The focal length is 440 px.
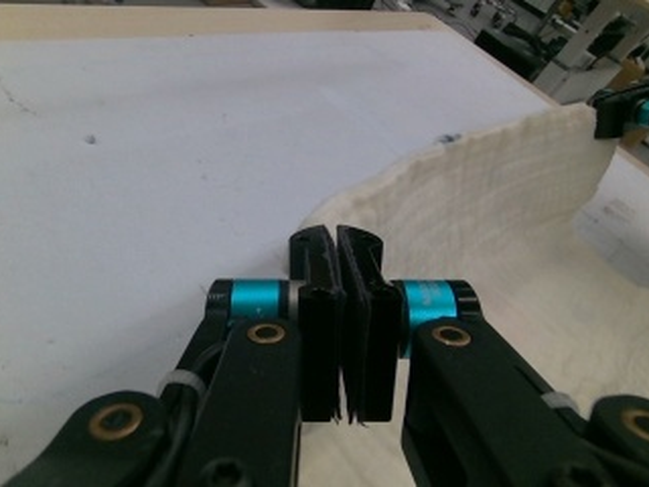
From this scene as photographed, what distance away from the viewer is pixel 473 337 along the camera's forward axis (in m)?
0.073

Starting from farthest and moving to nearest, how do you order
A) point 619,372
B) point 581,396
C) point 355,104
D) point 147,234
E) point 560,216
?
point 355,104, point 560,216, point 619,372, point 581,396, point 147,234

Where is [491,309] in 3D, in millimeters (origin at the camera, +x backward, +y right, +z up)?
(-244, 89, -35)

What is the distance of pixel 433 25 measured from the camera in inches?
24.34

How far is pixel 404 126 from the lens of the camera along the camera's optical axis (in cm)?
35.5

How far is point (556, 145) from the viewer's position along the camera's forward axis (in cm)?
26.7

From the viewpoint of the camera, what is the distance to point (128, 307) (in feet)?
0.522

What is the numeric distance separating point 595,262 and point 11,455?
0.353 meters

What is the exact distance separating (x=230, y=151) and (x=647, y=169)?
504mm

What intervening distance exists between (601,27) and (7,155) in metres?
2.316

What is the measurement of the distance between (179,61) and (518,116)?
1.181 ft

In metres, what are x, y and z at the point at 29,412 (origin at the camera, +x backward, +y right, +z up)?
(-0.124, -0.089, -0.051)

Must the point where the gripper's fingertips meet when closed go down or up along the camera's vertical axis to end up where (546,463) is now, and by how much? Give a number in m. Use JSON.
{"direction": "down", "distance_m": 0.018}

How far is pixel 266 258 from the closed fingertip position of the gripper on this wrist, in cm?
9.5

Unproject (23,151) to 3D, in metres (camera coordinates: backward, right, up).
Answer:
(-0.185, -0.136, 0.042)

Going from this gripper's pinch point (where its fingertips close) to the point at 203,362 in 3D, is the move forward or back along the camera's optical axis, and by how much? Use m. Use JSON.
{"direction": "back", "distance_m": 0.041}

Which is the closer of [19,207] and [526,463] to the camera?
[526,463]

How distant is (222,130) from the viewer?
10.02 inches

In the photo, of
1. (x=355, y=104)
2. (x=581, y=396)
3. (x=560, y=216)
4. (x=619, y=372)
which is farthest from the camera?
(x=355, y=104)

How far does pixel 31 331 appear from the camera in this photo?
139mm

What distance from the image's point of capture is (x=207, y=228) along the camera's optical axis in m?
0.201

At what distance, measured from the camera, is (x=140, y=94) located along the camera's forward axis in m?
0.247

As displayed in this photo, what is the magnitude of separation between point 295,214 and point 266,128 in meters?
0.074

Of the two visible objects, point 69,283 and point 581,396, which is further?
point 581,396

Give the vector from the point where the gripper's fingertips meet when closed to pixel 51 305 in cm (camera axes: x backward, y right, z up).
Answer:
(-3.4, -9.7, -1.6)

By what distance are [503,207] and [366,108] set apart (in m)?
0.143

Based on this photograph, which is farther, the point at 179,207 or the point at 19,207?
the point at 179,207
